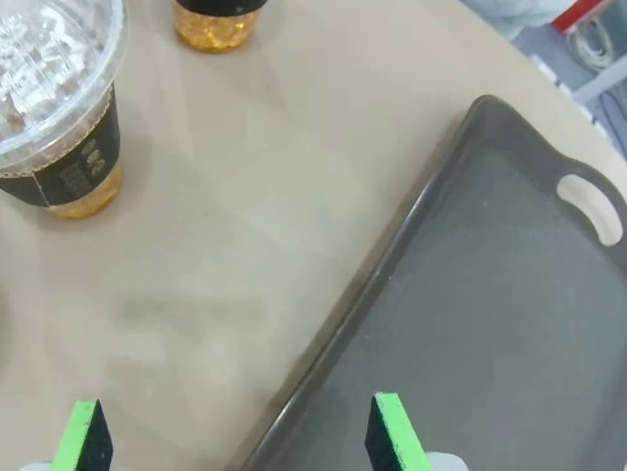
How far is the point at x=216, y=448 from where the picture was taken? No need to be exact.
25 centimetres
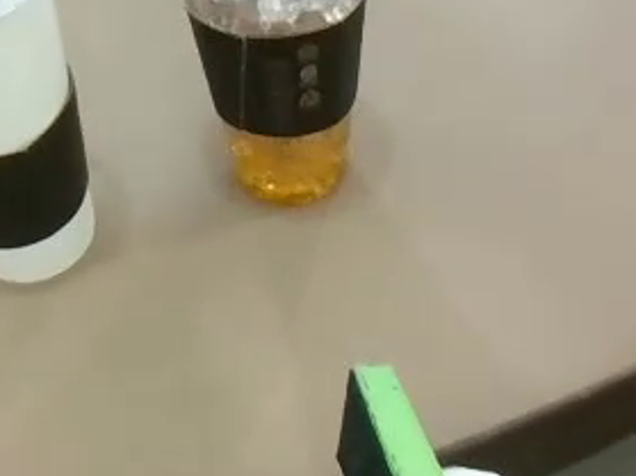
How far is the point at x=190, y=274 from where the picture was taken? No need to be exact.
37 centimetres
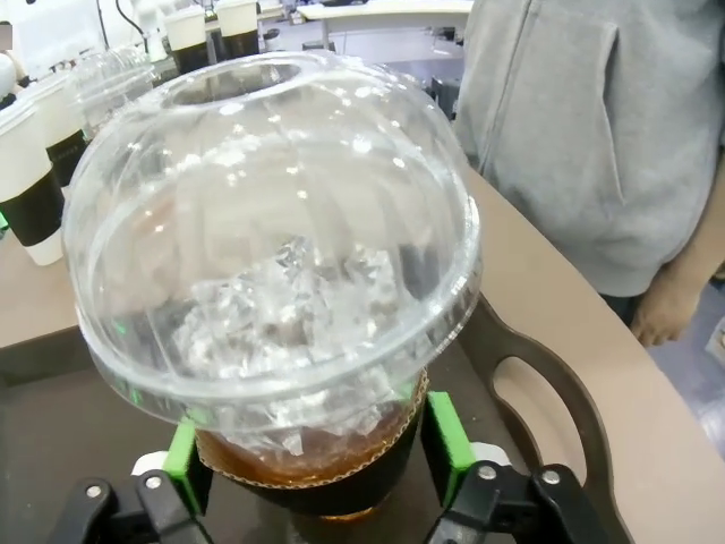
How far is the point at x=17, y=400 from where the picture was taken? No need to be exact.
22 centimetres
